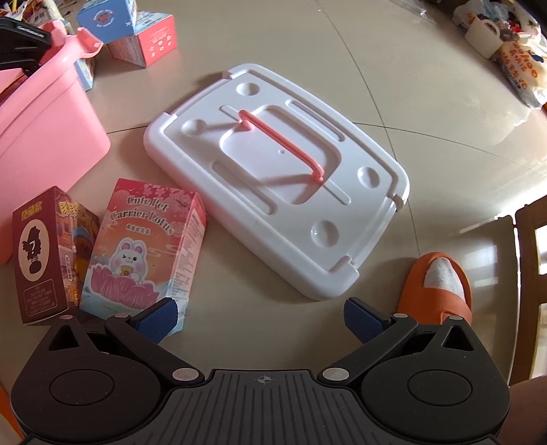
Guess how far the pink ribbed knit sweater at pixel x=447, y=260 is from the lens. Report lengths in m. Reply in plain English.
I don't see the pink ribbed knit sweater anywhere in the frame.
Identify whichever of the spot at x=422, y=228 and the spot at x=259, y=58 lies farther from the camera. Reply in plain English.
Between the spot at x=422, y=228 and the spot at x=259, y=58, the object deeper in the scene is the spot at x=259, y=58.
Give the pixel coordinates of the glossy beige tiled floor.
x=393, y=86
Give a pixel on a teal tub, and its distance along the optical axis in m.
No teal tub in view, so I can't say.
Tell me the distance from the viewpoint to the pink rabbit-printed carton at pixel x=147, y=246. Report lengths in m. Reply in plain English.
The pink rabbit-printed carton at pixel x=147, y=246 appears at a camera distance of 0.170 m.
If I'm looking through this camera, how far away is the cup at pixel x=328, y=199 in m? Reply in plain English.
I can't see the cup here.
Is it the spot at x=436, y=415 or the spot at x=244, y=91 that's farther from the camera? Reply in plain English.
Ranking the spot at x=436, y=415 and the spot at x=244, y=91 by depth, the farther comes out as the spot at x=244, y=91.
